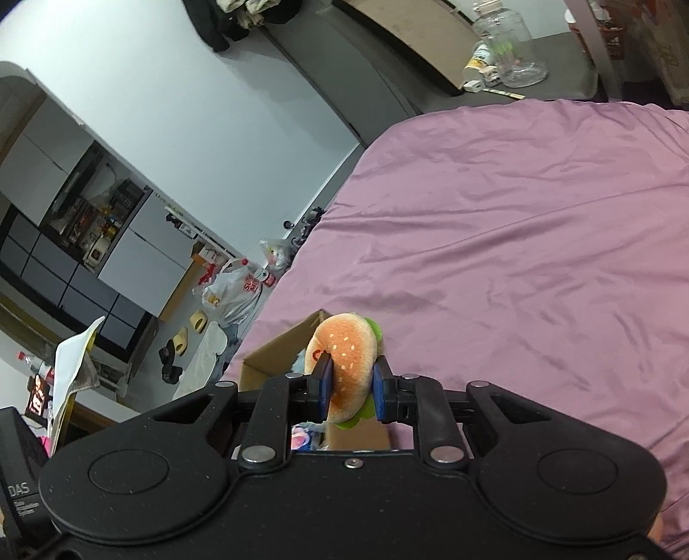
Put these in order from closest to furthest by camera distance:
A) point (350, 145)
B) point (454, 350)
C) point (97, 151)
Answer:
point (454, 350) → point (350, 145) → point (97, 151)

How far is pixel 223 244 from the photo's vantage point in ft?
4.945

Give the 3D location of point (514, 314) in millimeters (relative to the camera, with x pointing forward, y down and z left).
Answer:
(285, 29, -157)

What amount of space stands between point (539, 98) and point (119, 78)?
150.6cm

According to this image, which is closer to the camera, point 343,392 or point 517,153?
point 343,392

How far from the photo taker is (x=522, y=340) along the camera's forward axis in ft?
0.872

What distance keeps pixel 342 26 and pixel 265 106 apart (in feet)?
2.883

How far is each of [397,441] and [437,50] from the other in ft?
2.805

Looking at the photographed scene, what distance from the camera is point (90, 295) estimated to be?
2.201 meters

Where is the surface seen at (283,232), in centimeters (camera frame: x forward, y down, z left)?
(156.0, -26.1, 35.2)

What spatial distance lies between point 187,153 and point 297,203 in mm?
612

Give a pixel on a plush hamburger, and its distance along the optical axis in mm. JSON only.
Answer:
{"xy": [345, 358], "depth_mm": 135}

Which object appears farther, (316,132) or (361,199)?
(316,132)

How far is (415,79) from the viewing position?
26.47 inches

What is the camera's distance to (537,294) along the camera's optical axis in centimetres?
27.8

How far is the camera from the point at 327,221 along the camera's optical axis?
611mm

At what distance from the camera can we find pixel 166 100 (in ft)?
3.433

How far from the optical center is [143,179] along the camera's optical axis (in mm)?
1139
